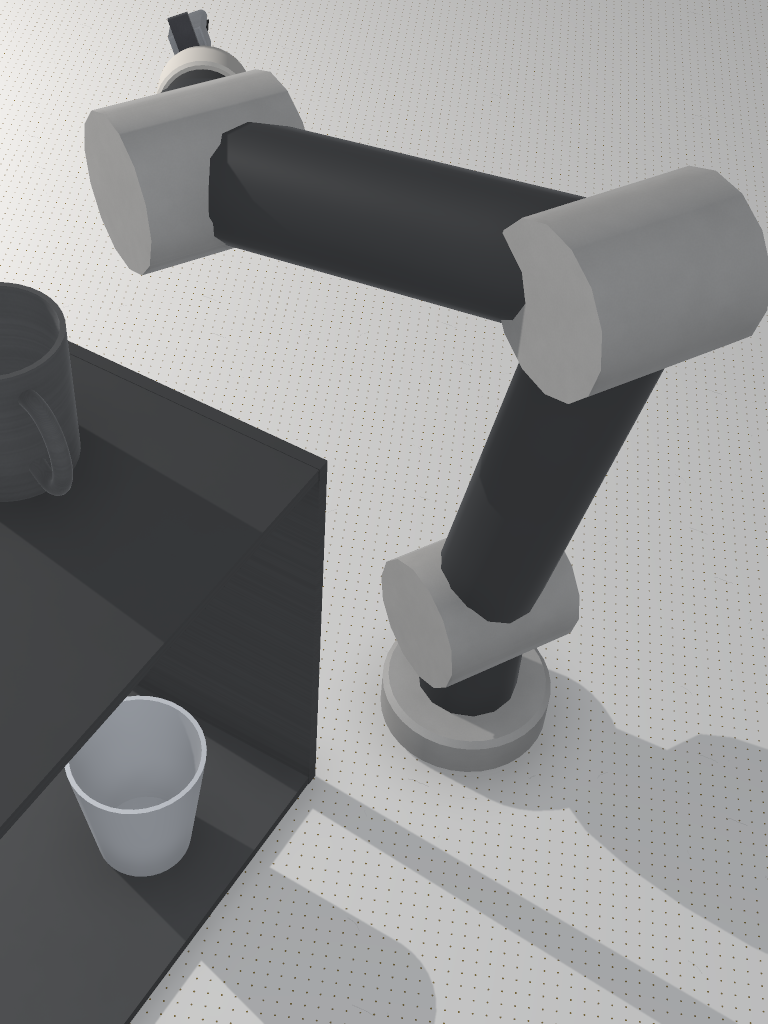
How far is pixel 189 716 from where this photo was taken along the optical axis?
0.972 meters

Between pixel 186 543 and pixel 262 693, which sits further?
pixel 262 693

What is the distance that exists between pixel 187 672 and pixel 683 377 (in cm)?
55.6

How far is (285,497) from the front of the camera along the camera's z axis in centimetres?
82.5

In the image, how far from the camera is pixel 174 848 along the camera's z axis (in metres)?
0.986

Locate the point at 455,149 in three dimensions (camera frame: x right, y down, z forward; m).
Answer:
(0.073, -0.370, 1.592)

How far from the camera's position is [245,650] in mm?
998

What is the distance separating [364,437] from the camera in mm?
1298

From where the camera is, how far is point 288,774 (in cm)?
105.9

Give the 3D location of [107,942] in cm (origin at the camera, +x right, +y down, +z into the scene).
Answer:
(-17.2, 26.8, 96.9)

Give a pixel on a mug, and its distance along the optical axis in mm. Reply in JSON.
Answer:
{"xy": [35, 397], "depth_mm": 758}

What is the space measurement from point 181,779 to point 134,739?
41 millimetres

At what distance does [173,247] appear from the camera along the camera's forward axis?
2.726 feet

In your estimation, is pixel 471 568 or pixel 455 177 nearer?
pixel 455 177

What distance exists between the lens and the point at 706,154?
5.283ft

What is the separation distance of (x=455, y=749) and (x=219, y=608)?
0.644ft

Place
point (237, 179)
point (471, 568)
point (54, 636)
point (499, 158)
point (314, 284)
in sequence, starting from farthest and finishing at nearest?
point (499, 158) > point (314, 284) > point (471, 568) > point (237, 179) > point (54, 636)

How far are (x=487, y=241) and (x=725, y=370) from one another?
682 mm
